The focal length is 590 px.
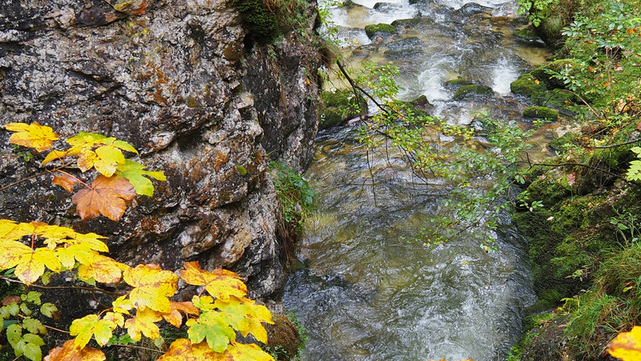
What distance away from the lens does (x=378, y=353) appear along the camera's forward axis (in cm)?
537

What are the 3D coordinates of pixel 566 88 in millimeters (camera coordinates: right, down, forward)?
(3447, -1290, 7863)

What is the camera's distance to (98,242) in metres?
2.62

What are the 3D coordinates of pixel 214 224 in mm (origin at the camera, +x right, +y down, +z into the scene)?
(-673, 295, 3966)

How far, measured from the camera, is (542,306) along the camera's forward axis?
504 cm

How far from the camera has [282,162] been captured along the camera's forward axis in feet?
16.6

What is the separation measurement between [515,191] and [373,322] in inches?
91.3

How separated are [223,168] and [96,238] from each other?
4.65ft

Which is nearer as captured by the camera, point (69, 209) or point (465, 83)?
point (69, 209)

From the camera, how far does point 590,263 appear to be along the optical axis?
14.9ft

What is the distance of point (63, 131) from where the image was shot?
11.7 feet

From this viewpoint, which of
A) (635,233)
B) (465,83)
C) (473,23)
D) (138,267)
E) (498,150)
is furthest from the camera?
(473,23)

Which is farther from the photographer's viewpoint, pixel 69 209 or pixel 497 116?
pixel 497 116

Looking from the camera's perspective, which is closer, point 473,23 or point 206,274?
point 206,274

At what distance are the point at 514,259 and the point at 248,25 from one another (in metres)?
3.57

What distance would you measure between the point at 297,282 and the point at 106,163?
12.3 ft

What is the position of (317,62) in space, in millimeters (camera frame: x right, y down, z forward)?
(-1, -1137, 5794)

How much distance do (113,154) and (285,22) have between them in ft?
7.75

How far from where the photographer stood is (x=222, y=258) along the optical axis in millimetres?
4008

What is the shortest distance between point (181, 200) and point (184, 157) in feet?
0.90

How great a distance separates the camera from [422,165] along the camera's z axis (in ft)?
19.7

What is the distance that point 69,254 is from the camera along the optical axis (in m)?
2.48

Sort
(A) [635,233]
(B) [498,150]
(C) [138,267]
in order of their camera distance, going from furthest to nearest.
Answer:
1. (B) [498,150]
2. (A) [635,233]
3. (C) [138,267]
